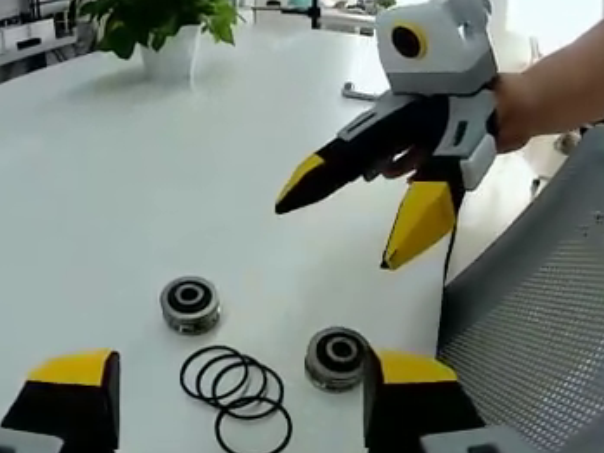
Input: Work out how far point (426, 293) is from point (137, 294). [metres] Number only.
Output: 0.237
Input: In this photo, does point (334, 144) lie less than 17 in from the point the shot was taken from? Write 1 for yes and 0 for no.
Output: 1
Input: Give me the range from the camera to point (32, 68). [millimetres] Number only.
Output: 1892
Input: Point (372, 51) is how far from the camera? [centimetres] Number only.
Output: 124.3
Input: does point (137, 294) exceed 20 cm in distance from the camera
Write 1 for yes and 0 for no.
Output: 1
